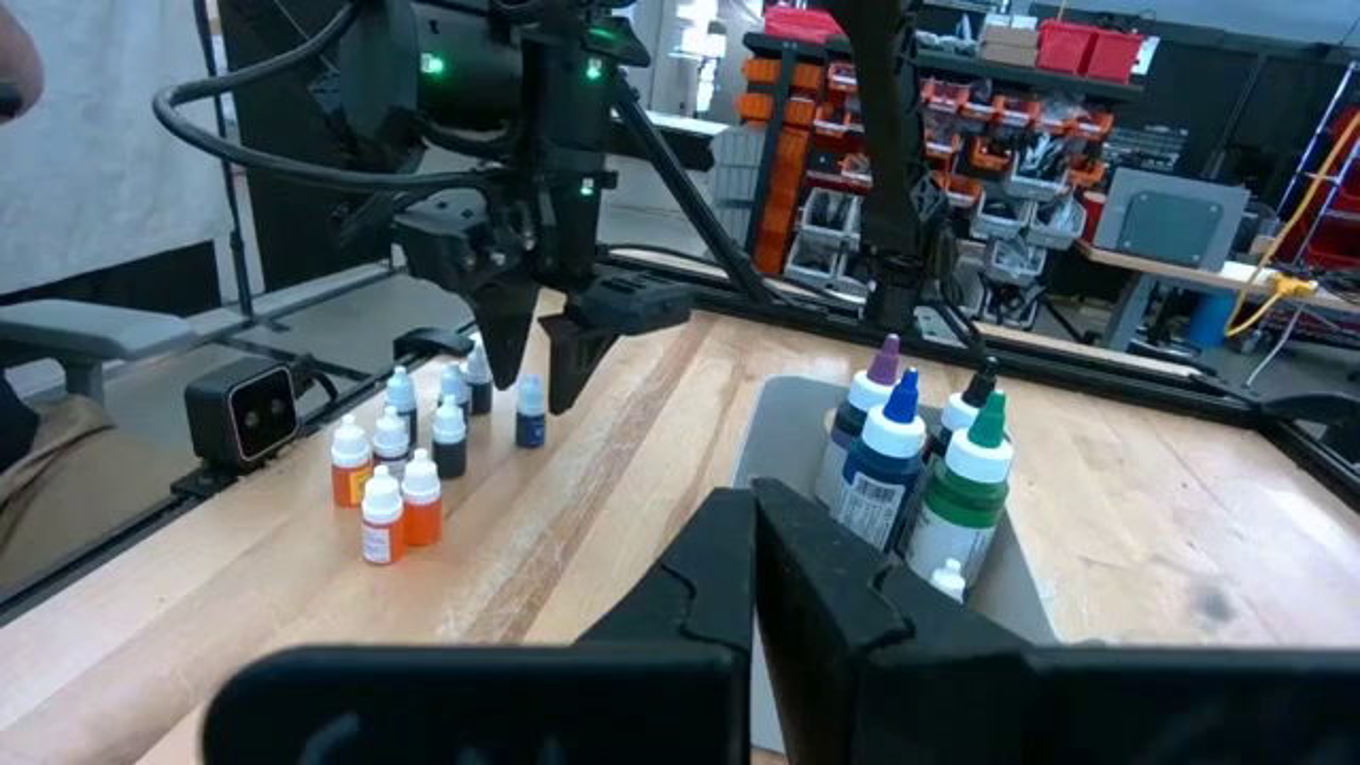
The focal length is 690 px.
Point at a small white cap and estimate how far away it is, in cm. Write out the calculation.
Position in the image: (379, 489)
Edges: (382, 466), (382, 523)
Size in pixels = 523 − 466 = 57 px
Physical size ≈ 2.6 cm
Depth = focal length × physical size / size in pixels = 690 × 2.6 / 57 = 31.5 cm
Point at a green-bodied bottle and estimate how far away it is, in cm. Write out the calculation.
Position in the image: (965, 489)
Edges: (944, 564), (998, 391)
Size in pixels = √((998 − 944)² + (564 − 391)²) = 181 px
Physical size ≈ 8.4 cm
Depth = focal length × physical size / size in pixels = 690 × 8.4 / 181 = 32.0 cm
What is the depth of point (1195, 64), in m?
3.327
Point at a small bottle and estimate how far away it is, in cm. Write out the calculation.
Position in the image: (351, 455)
Edges: (352, 417), (352, 506)
Size in pixels = 506 − 417 = 89 px
Physical size ≈ 4.7 cm
Depth = focal length × physical size / size in pixels = 690 × 4.7 / 89 = 36.4 cm
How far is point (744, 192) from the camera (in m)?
2.672
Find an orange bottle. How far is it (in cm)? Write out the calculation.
Position in the image: (421, 508)
Edges: (421, 449), (421, 545)
Size in pixels = 545 − 449 = 96 px
Physical size ≈ 4.7 cm
Depth = focal length × physical size / size in pixels = 690 × 4.7 / 96 = 33.8 cm
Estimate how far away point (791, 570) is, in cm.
7.8
